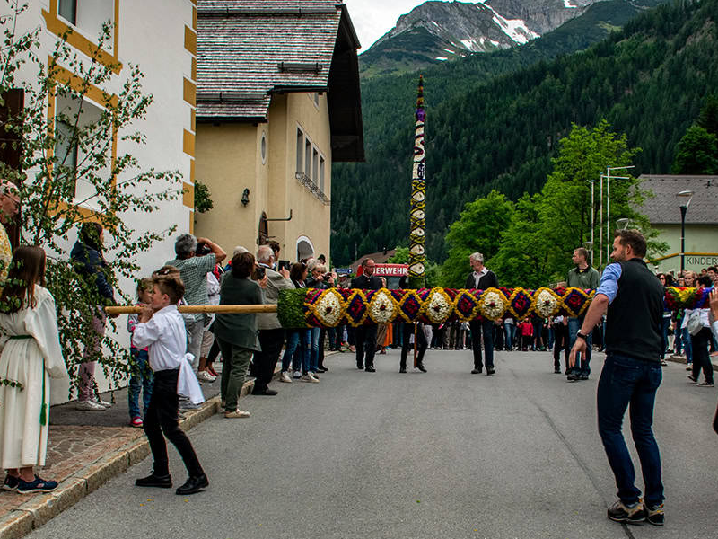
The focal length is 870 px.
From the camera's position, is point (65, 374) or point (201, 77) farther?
point (201, 77)

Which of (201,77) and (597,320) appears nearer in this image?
(597,320)

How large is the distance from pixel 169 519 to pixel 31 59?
20.8 ft

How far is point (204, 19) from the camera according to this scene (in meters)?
27.0

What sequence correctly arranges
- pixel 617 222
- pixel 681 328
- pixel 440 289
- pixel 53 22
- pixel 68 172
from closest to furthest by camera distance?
1. pixel 68 172
2. pixel 440 289
3. pixel 53 22
4. pixel 681 328
5. pixel 617 222

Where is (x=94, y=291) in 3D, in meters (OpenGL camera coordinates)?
(-2.24, -0.19, -7.43)

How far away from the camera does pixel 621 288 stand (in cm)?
586

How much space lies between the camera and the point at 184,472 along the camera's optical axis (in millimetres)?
7293

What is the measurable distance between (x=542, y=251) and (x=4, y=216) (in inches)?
2074

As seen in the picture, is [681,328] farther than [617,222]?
No

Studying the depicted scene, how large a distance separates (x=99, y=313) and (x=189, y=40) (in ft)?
29.4

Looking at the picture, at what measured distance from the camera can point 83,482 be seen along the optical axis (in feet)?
20.9

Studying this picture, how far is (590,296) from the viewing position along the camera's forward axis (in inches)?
340

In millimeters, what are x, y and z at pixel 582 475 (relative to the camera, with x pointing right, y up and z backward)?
(1794, -1656, -6976)

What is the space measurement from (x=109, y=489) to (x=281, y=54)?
20122mm

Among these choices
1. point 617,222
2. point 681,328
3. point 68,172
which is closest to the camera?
point 68,172

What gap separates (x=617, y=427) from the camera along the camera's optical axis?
5.80 m

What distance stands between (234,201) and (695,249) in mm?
61281

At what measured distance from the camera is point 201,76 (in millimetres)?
24696

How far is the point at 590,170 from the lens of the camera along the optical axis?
53.3 meters

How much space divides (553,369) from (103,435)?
410 inches

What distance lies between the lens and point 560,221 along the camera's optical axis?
53.8 meters

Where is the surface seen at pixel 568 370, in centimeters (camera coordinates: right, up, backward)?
(323, -155, -1335)
